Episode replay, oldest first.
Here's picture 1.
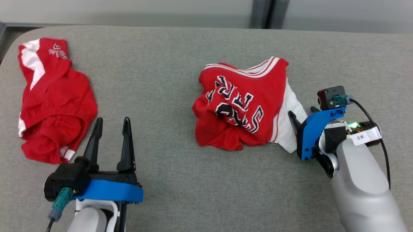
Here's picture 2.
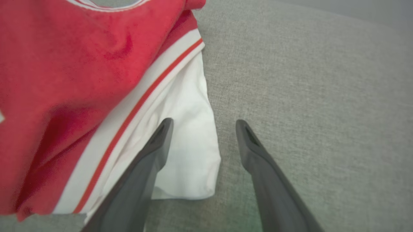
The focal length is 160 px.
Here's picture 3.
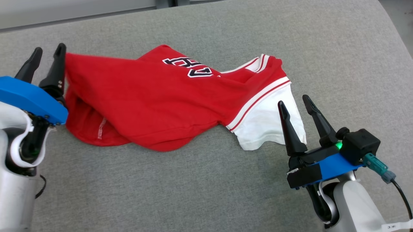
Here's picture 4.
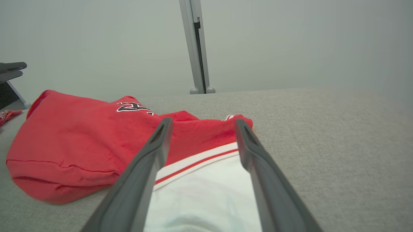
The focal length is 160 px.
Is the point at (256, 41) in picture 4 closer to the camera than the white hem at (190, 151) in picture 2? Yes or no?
No.
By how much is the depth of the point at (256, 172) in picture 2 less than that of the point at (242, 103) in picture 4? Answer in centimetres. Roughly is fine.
24 centimetres.
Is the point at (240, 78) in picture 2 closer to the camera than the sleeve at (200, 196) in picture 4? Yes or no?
Yes.
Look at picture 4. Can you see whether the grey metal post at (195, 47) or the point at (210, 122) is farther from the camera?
The grey metal post at (195, 47).
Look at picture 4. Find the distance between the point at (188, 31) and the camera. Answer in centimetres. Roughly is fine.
Around 55 centimetres.
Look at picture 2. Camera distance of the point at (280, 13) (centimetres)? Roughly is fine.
Around 18 centimetres.
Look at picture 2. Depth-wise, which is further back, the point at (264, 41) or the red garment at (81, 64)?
The point at (264, 41).
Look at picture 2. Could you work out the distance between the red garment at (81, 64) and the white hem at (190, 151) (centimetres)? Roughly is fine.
Around 7 centimetres.
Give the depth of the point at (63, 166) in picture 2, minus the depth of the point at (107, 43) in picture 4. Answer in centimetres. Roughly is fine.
-52 centimetres.
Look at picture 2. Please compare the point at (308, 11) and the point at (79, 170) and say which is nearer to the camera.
The point at (79, 170).
